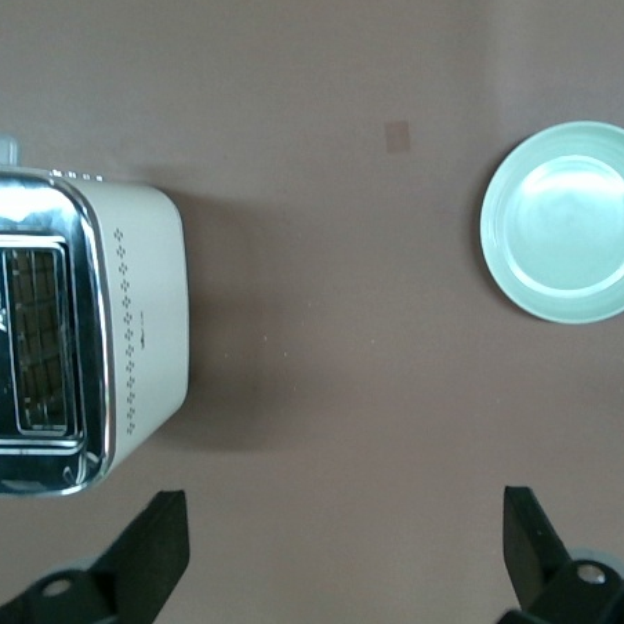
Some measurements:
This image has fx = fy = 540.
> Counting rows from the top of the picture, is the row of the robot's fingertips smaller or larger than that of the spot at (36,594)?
smaller
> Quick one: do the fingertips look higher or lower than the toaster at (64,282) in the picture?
lower
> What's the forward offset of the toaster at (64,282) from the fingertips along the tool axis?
8.7 inches
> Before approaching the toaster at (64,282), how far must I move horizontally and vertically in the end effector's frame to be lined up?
left: 8.6 inches / up: 2.1 inches
